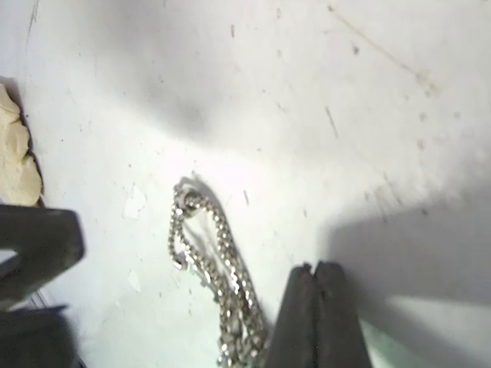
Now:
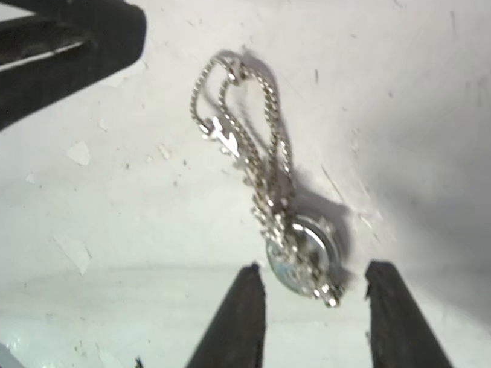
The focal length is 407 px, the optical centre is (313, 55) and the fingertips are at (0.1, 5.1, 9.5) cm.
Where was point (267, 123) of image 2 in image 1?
[221, 255]
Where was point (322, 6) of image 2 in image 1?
[229, 121]
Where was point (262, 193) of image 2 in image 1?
[238, 330]
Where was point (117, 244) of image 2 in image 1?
out of view
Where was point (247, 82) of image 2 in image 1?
[197, 213]
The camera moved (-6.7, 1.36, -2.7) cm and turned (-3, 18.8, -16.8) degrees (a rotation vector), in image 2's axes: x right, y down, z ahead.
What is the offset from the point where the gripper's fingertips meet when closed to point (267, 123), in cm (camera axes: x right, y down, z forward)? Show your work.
In image 1: (221, 255)
Lens distortion: small
Without the rotation = (221, 255) rotated by (3, -18.8, 16.8) degrees = (7, 199)
Shift in x = 7 − 267 = -260 px
Pixels from centre = 7 − 313 = -306 px
Depth = (focal length × move right − pixels from centre × move ahead) ÷ shift = (407 × (-6.7) − (-306) × (-2.7)) ÷ (-260) = (-2726.9 − 826.2) ÷ (-260) = -3553.1 ÷ (-260) = 13.7 cm
Right of the camera ≈ -1.5 cm
Down from the camera ≈ 2.1 cm
From the fingertips = (right, down, depth) − fingertips = (-1.5, 2.1, 13.7) − (0.1, 5.1, 9.5) = (-1.6, -3.0, 4.2) cm
Between the fingers? no
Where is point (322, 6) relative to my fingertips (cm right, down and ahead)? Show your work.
In image 1: (229, 121)
Lens distortion: small
Without the rotation = (229, 121) rotated by (3, -18.8, 16.8) degrees = (61, 55)
Shift in x = 61 − 322 = -261 px
Pixels from centre = 61 − 313 = -252 px
Depth = (focal length × move right − pixels from centre × move ahead) ÷ shift = (407 × (-6.7) − (-252) × (-2.7)) ÷ (-261) = (-2726.9 − 680.4) ÷ (-261) = -3407.3 ÷ (-261) = 13.1 cm
Right of the camera = (x − centre x) × depth ÷ focal length = (322 − 313) × 13.1 ÷ 407 = 0.3 cm
Down from the camera = (y − centre y) × depth ÷ focal length = (6 − 55) × 13.1 ÷ 407 = -1.6 cm
From the fingertips = (right, down, depth) − fingertips = (0.3, -1.6, 13.1) − (0.1, 5.1, 9.5) = (0.2, -6.7, 3.6) cm
Between the fingers? no
